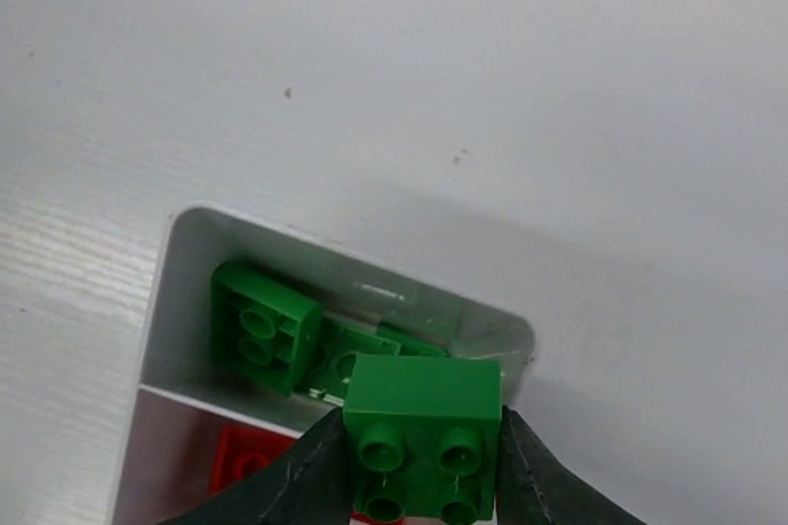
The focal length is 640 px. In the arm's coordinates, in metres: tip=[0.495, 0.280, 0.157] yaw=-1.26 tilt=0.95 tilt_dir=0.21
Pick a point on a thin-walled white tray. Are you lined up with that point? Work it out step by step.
Thin-walled white tray: at (161, 309)
Where the gripper would land if lowered straight down: (423, 425)
Gap right in the picture ≈ -0.065 m
Gap up in the picture ≈ 0.028 m
Picture right, in the arm's axes = (cos(yaw), sin(yaw)) = (cos(-1.26), sin(-1.26)) = (0.306, -0.952)
Picture up, in the arm's axes = (-sin(yaw), cos(yaw)) = (0.952, 0.306)
Move = gap right × picture right + gap up × picture up = -0.065 × (0.306, -0.952) + 0.028 × (0.952, 0.306) = (0.007, 0.070) m
New position = tip + move = (0.495, 0.280) + (0.007, 0.070) = (0.502, 0.350) m
Distance to move = √(0.007² + 0.070²) = 0.070 m
Lined up (within 0.02 m)? 0.070 ≥ 0.02, so no
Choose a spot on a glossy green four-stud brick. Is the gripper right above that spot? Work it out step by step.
Glossy green four-stud brick: at (423, 428)
Where the gripper would land if lowered straight down: (423, 425)
Gap right in the picture ≈ -0.002 m
Gap up in the picture ≈ 0.001 m
Picture right, in the arm's axes = (cos(yaw), sin(yaw)) = (cos(-1.26), sin(-1.26)) = (0.306, -0.952)
Picture up, in the arm's axes = (-sin(yaw), cos(yaw)) = (0.952, 0.306)
Move = gap right × picture right + gap up × picture up = -0.002 × (0.306, -0.952) + 0.001 × (0.952, 0.306) = (0.000, 0.002) m
New position = tip + move = (0.495, 0.280) + (0.000, 0.002) = (0.495, 0.282) m
Distance to move = √(0.000² + 0.002²) = 0.002 m
Lined up (within 0.02 m)? 0.002 < 0.02, so yes
